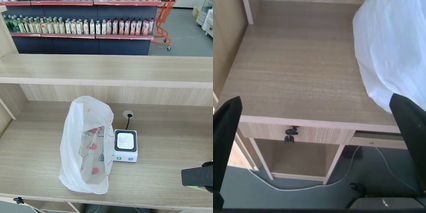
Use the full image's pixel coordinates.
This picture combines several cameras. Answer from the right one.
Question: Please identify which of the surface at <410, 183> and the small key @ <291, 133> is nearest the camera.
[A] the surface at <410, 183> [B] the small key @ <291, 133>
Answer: [B]

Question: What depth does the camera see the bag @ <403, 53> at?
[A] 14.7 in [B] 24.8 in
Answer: [A]

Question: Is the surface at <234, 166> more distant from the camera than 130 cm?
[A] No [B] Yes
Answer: [A]

